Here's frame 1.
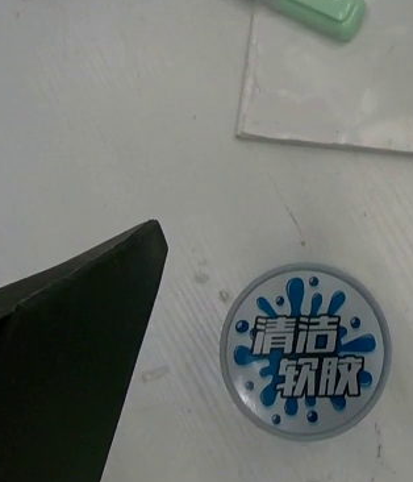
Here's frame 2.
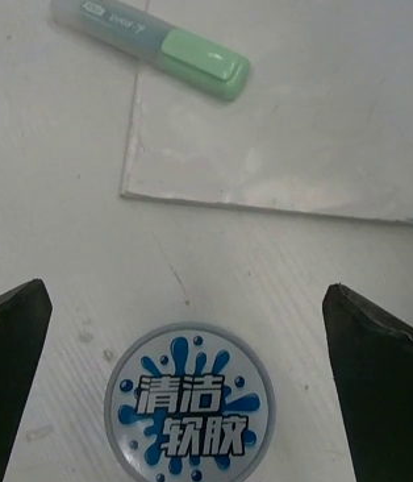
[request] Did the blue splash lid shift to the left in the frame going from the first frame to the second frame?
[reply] Yes.
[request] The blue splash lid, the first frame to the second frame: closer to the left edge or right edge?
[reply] Left edge.
